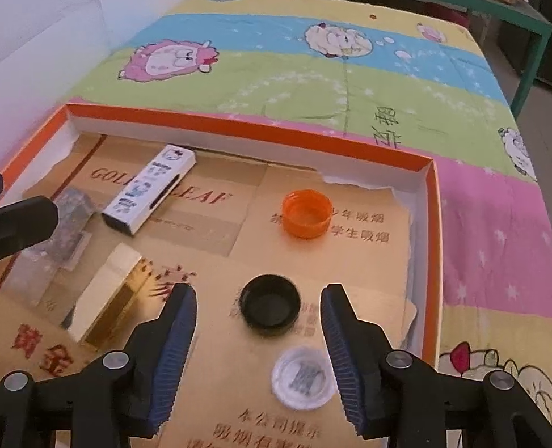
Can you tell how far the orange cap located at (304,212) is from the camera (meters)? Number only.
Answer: 0.217
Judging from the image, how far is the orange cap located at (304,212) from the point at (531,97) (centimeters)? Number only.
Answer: 178.2
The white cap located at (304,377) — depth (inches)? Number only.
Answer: 6.0
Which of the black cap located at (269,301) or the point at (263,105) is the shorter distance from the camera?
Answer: black cap located at (269,301)
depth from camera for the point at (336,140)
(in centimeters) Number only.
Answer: 22.1
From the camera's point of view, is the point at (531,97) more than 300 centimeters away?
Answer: no
